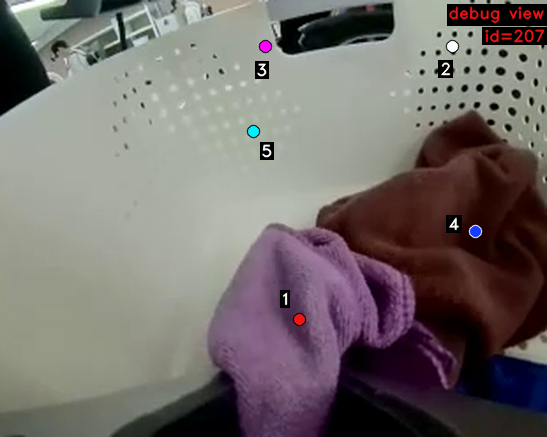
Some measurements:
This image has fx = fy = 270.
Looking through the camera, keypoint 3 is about 14.4 centimetres away.
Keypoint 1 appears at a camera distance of 9.0 centimetres.
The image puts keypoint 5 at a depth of 17.7 centimetres.
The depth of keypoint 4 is 10.4 centimetres.
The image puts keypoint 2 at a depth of 12.8 centimetres.
